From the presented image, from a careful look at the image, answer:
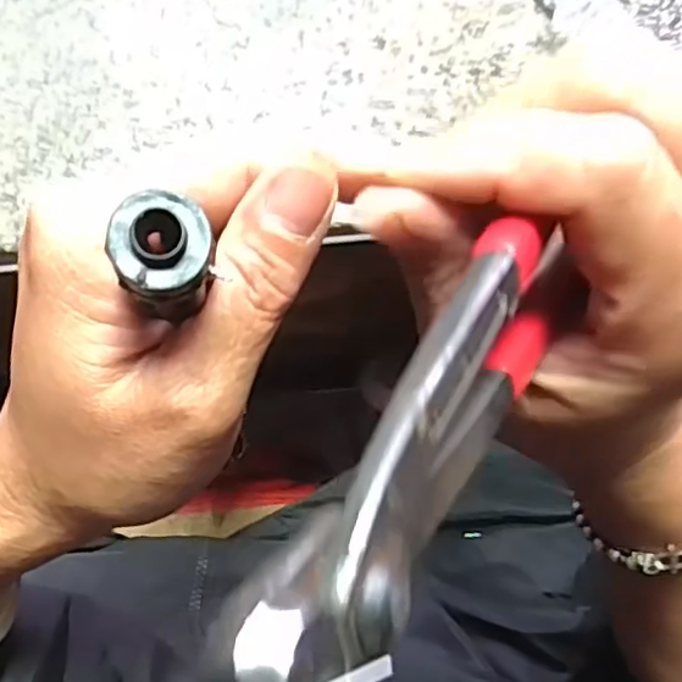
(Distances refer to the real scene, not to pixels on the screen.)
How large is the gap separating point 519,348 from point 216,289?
6.2cm

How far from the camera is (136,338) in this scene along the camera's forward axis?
153 millimetres

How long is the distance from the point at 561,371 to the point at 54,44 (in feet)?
0.953

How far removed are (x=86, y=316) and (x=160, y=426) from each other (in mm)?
27

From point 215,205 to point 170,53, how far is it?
0.233 metres

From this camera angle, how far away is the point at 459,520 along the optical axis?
1.581ft

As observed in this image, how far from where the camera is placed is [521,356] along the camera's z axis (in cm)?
16.0

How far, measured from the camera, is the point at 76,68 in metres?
0.353

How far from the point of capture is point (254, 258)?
0.155 meters

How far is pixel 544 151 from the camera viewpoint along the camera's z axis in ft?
0.470

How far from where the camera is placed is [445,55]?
1.250 feet

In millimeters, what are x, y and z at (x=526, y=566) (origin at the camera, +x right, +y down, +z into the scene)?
(115, 146, 478)

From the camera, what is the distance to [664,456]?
217mm

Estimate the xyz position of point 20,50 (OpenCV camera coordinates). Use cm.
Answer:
(-14.8, -12.9, 35.0)

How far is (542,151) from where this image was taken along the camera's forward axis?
14.3cm

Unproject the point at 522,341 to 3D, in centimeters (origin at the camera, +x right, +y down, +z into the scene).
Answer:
(3.6, 0.2, 16.2)
